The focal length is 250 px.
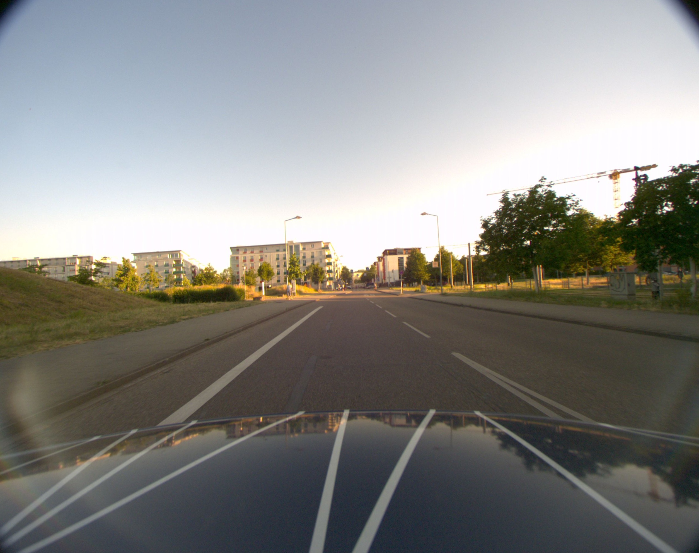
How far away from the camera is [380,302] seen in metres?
22.1

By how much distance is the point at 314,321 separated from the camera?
11.6 meters

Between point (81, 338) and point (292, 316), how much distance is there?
769 centimetres

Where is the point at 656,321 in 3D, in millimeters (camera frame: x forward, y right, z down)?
(8465, 10174, 1483)

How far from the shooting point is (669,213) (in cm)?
996

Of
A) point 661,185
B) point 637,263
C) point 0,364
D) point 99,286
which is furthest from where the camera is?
point 99,286

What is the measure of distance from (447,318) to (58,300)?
69.3 ft

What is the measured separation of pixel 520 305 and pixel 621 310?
14.1ft

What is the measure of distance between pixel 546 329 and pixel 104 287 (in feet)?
89.7

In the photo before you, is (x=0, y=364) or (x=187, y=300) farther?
(x=187, y=300)

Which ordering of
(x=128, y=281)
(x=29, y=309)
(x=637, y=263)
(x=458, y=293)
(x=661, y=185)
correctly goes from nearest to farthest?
(x=661, y=185) < (x=637, y=263) < (x=29, y=309) < (x=458, y=293) < (x=128, y=281)

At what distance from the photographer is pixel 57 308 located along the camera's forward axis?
13377mm

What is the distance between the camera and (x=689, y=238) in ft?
32.0

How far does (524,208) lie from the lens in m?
17.0

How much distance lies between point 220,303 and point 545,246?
74.1 feet

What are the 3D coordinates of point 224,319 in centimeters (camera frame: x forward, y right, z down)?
(1189, -593, 203)

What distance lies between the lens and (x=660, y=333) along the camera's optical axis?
7.07 metres

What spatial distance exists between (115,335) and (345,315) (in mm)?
9191

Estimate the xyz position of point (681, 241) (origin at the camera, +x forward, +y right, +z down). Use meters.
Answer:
(9.92, 12.75, -1.34)

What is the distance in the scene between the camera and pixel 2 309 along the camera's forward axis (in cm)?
1125

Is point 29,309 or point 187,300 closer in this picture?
point 29,309

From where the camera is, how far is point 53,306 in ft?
44.1

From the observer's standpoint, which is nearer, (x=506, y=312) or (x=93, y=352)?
(x=93, y=352)
